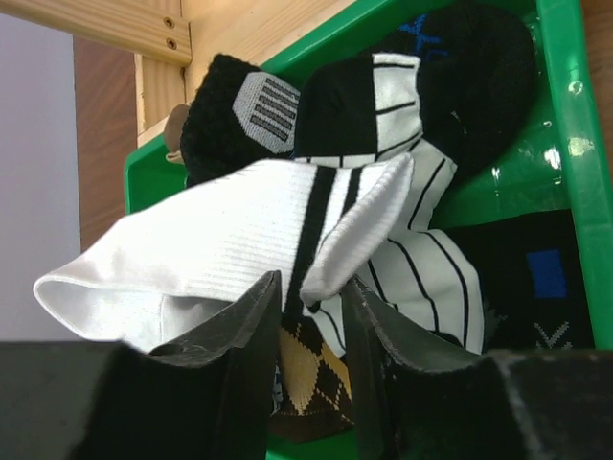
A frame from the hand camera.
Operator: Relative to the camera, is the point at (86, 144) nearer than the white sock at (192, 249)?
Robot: no
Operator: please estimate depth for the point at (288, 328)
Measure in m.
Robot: ~0.230 metres
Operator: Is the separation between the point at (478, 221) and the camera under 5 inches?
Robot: no
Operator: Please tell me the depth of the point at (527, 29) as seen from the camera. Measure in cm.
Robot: ~16.0 centimetres
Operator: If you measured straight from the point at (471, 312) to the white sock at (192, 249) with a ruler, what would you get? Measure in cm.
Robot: ~12.3 centimetres
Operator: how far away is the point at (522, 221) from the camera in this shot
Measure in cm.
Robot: ~17.7 centimetres
